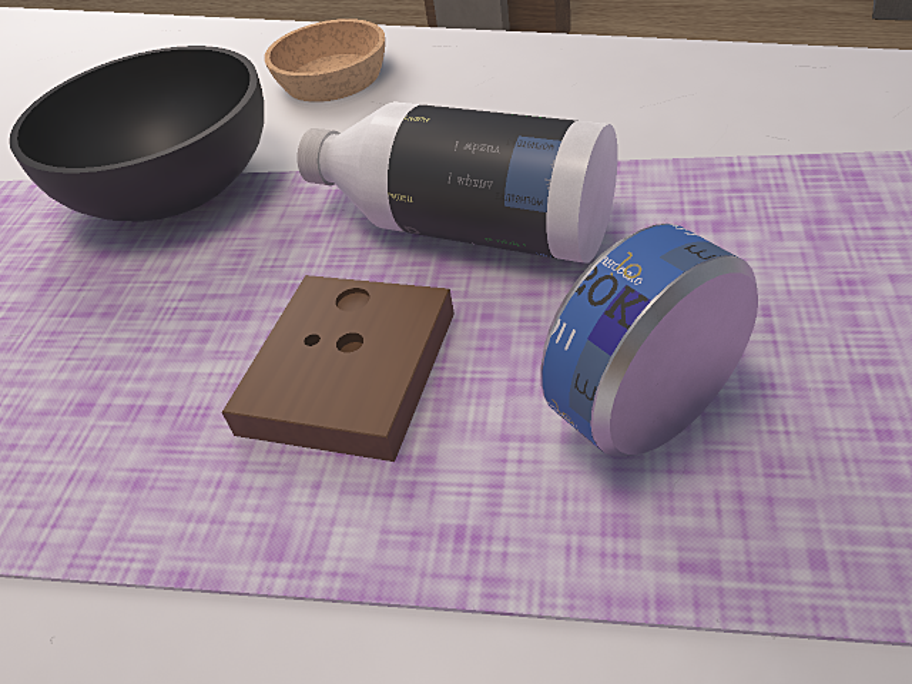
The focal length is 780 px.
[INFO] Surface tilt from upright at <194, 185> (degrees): 23 deg
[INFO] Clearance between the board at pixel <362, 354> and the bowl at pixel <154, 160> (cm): 9.2 cm
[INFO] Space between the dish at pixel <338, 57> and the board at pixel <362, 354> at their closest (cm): 20.7 cm
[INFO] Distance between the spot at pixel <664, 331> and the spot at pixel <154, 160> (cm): 28.3 cm
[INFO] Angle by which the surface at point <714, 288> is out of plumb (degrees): 0 deg
